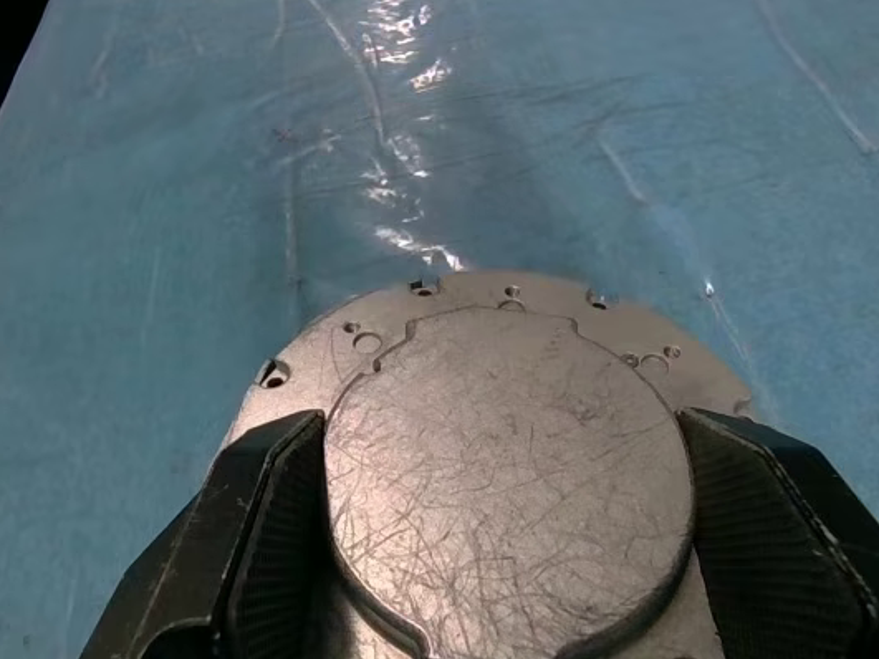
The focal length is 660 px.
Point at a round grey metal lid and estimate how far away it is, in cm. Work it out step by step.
Position in the image: (509, 474)
Opposite edges: (330, 490), (691, 490)
Size in the image = 691 - 330 = 361 px
Real size ~ 5.0 cm
Depth = focal length * real size / size in the image = 660 * 5.0 / 361 = 9.1 cm
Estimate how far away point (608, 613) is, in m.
0.079
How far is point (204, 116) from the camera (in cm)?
24.7
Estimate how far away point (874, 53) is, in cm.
21.6
